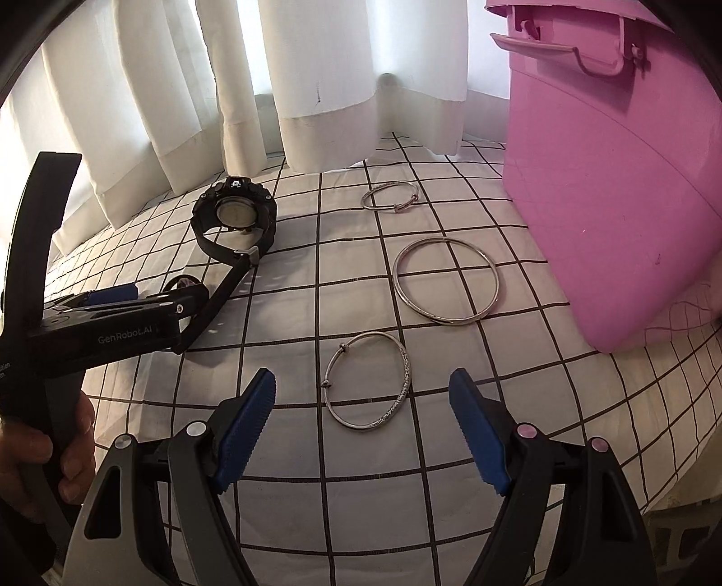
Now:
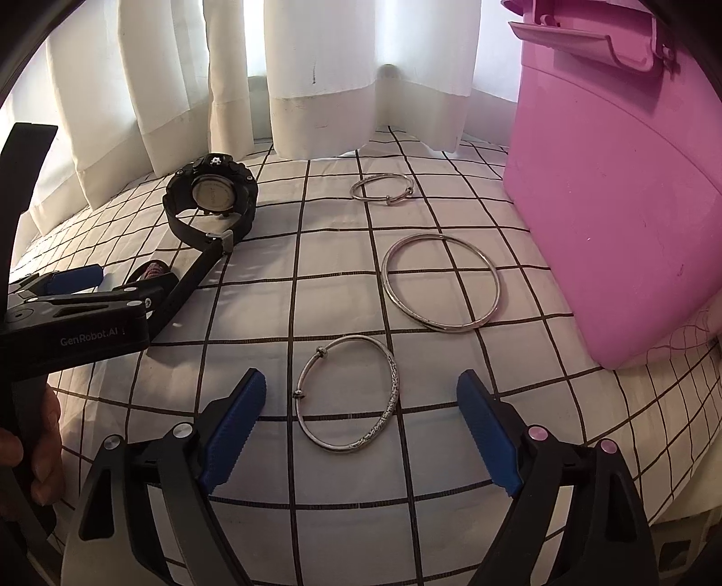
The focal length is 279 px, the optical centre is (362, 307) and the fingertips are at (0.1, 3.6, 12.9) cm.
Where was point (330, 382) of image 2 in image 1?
[352, 372]
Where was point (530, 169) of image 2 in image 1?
[526, 169]
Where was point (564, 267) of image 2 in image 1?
[558, 260]
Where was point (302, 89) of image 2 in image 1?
[308, 109]
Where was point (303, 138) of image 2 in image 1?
[313, 154]
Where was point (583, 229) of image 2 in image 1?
[572, 223]
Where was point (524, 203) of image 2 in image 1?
[522, 201]
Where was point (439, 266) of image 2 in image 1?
[443, 266]
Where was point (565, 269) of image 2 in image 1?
[559, 262]
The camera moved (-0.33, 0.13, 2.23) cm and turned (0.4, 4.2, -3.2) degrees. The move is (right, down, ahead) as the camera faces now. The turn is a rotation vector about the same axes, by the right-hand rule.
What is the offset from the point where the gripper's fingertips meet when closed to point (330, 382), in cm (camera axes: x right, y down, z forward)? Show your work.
Match in image 1: (352, 372)
Lens distortion: small
Without the rotation = (352, 372) rotated by (-0.4, -4.2, 3.2) degrees = (328, 373)
Disparity in y = 373 − 382 = -9 px, too small to triangulate
Estimated depth ≈ 11.9 cm
Right of the camera = (x − centre x) × depth ÷ focal length = (330 − 362) × 11.9 ÷ 279 = -1.4 cm
Down from the camera = (y − centre y) × depth ÷ focal length = (382 − 307) × 11.9 ÷ 279 = 3.2 cm
Offset = (right, down, depth) − fingertips = (-1.4, 3.2, 11.9) − (0.1, 3.6, 12.9) = (-1.5, -0.4, -1.0) cm
Is that point where the fingertips would close? yes
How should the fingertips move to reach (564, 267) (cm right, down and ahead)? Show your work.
Match in image 1: (558, 260)
Lens distortion: noticeable, but triangulation still works here
Without the rotation = (558, 260) rotated by (-0.4, -4.2, 3.2) degrees = (531, 274)
Disparity in x = 531 − 564 = -33 px
Pixels from centre = 531 − 362 = 169 px
Depth = (focal length × move right − pixels from centre × move ahead) ÷ disparity = (279 × (-0.33) − 169 × 2.23) ÷ (-33) = (-92.07 − 376.87) ÷ (-33) = -468.94 ÷ (-33) = 14.2 cm
Right of the camera ≈ 12.9 cm
Down from the camera ≈ -2.5 cm
Offset = (right, down, depth) − fingertips = (12.9, -2.5, 14.2) − (0.1, 3.6, 12.9) = (12.8, -6.1, 1.3) cm
Is that point where the fingertips would close? no
